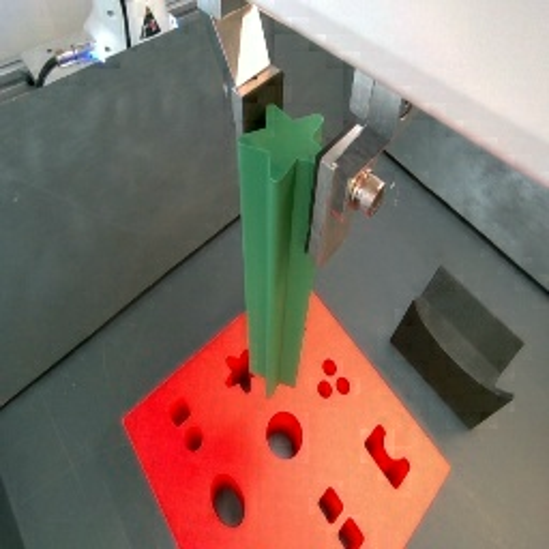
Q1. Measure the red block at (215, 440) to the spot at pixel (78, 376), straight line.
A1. 7.3 in.

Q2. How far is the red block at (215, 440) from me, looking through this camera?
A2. 12.6 in.

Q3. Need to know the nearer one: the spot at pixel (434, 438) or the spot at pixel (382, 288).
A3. The spot at pixel (434, 438).

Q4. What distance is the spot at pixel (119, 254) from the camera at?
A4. 16.3 in.

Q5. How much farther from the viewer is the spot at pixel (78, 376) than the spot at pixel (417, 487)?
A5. 2.9 in.

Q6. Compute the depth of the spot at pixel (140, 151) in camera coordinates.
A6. 16.5 in.

